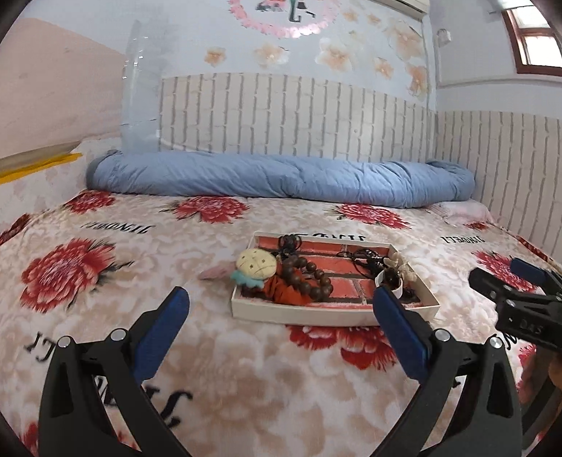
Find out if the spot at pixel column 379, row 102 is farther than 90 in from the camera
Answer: No
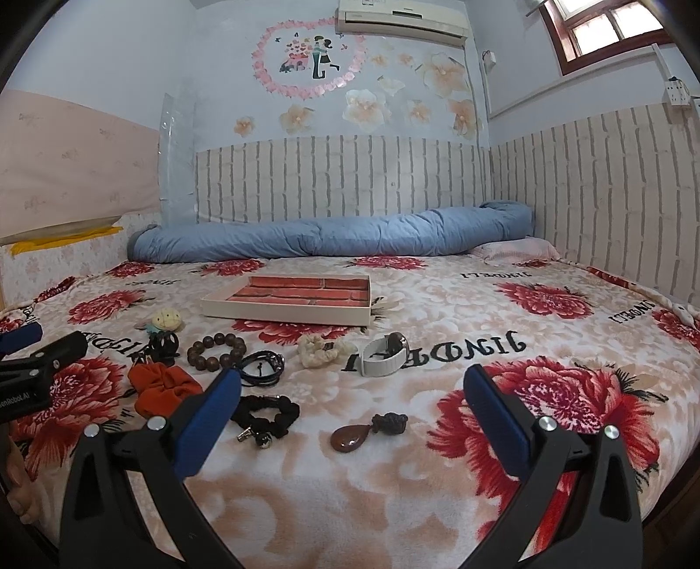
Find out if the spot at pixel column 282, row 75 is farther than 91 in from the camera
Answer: No
